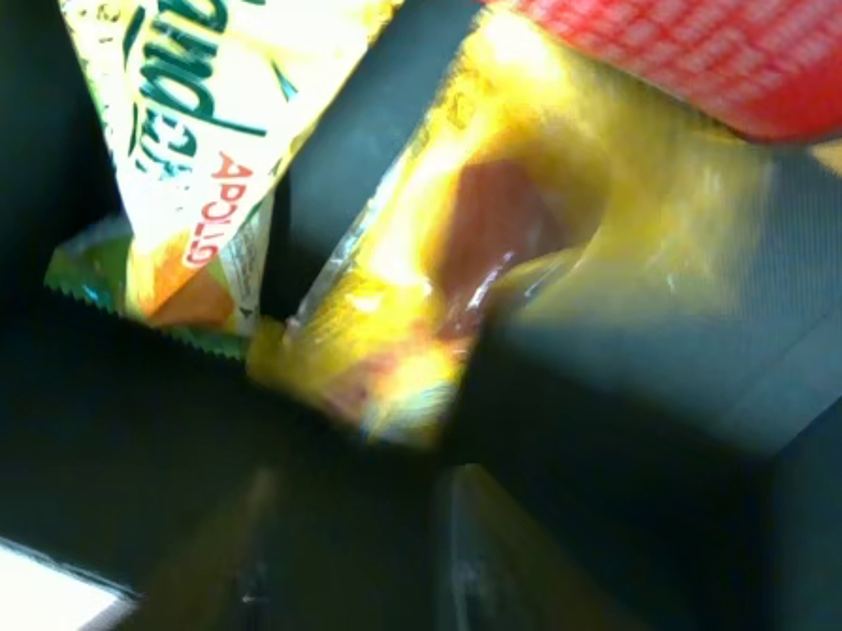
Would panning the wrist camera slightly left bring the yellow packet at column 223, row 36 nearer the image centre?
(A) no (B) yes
(B)
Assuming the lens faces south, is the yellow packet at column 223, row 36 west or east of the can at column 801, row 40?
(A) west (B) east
(B)
